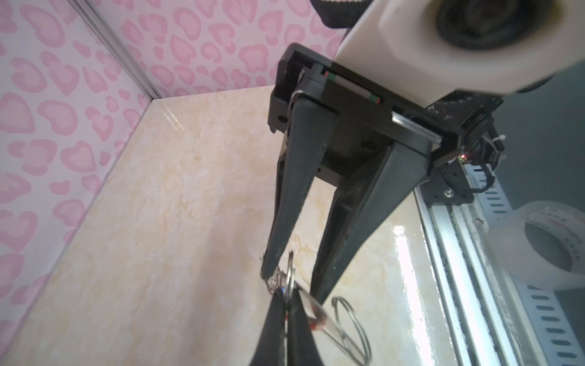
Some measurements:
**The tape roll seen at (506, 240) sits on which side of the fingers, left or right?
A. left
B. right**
B

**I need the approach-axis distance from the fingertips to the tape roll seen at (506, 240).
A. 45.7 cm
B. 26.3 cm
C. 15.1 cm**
C

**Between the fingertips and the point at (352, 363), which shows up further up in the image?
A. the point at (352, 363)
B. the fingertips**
B

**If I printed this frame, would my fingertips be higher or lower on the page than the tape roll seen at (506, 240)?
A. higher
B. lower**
B

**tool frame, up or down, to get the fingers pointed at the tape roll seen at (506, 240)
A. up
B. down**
B

